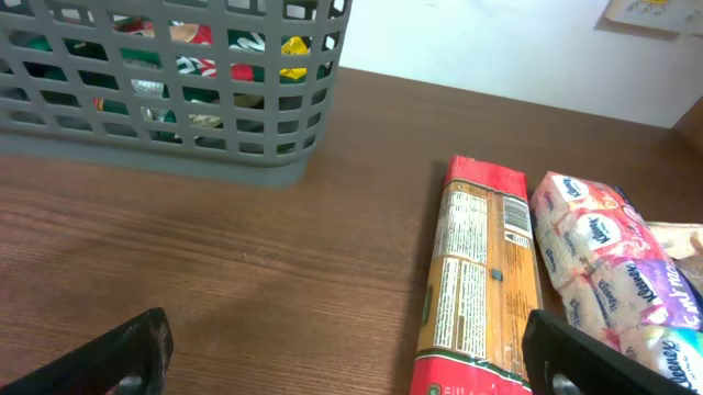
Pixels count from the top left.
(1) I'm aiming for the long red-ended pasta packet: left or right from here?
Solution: Right.
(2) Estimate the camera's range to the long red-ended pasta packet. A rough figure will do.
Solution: Around 248 mm.
